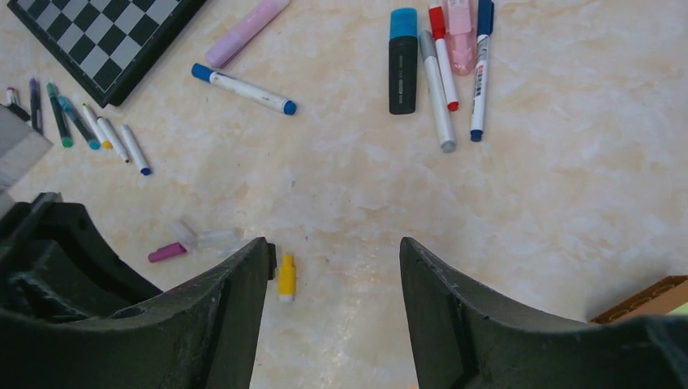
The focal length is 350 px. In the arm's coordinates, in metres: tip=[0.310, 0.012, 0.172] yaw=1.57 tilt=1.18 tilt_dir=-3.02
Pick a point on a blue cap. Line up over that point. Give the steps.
Blue cap: at (405, 15)
Spot straight below the gripper: (390, 274)
Error right in the picture ≈ 0.028 m
Error up in the picture ≈ 0.241 m
Picture right, in the arm's axes = (cos(yaw), sin(yaw)) = (cos(1.57), sin(1.57)) = (0.001, 1.000)
Picture up, in the arm's axes = (-sin(yaw), cos(yaw)) = (-1.000, 0.001)
Move = error right * picture right + error up * picture up = 0.028 * (0.001, 1.000) + 0.241 * (-1.000, 0.001) = (-0.241, 0.028) m
Target = tip + move = (0.310, 0.012) + (-0.241, 0.028) = (0.069, 0.040) m
Length of the move = sqrt((-0.241)^2 + 0.028^2) = 0.243 m
Lined up to begin with (within 0.02 m)? 0.243 >= 0.02, so no
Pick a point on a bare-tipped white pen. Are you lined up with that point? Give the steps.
Bare-tipped white pen: at (104, 123)
Spot straight below the gripper: (390, 274)
Error right in the picture ≈ -0.344 m
Error up in the picture ≈ 0.187 m
Picture right, in the arm's axes = (cos(yaw), sin(yaw)) = (cos(1.57), sin(1.57)) = (0.001, 1.000)
Picture up, in the arm's axes = (-sin(yaw), cos(yaw)) = (-1.000, 0.001)
Move = error right * picture right + error up * picture up = -0.344 * (0.001, 1.000) + 0.187 * (-1.000, 0.001) = (-0.187, -0.344) m
Target = tip + move = (0.310, 0.012) + (-0.187, -0.344) = (0.123, -0.332) m
Length of the move = sqrt((-0.187)^2 + (-0.344)^2) = 0.392 m
Lined up (within 0.02 m)? 0.392 >= 0.02, so no
